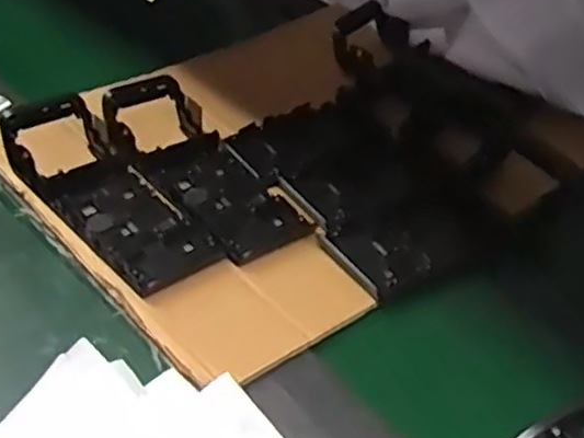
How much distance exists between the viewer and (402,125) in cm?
71.8

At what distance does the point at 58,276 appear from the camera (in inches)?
22.28

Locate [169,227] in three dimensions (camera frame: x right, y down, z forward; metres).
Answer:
(-0.097, 0.006, 0.592)

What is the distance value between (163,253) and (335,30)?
1.214 ft

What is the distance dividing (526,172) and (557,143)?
0.064 meters

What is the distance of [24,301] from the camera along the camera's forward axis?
54.4 centimetres

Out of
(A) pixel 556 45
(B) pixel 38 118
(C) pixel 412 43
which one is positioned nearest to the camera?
(B) pixel 38 118

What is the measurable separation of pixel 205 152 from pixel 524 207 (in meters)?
0.284

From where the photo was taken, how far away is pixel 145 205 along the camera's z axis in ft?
2.029

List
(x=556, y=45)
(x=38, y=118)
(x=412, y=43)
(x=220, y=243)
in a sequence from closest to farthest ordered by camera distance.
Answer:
(x=220, y=243) < (x=38, y=118) < (x=556, y=45) < (x=412, y=43)

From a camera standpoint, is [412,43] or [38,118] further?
[412,43]

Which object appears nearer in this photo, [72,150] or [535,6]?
[72,150]

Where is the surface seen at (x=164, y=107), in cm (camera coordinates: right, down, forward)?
(-12.0, -10.5, 70.9)

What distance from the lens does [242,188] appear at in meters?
0.642

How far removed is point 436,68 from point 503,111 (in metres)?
0.085

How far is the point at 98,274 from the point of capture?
55.2cm

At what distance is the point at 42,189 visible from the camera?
1.966 feet

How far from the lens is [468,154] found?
26.93 inches

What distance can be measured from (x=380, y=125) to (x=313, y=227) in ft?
0.535

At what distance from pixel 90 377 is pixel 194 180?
28.0 centimetres

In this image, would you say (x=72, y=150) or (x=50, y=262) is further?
(x=72, y=150)

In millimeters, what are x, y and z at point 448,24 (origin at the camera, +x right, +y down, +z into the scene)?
(172, -214, 834)

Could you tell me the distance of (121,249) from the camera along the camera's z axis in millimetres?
568
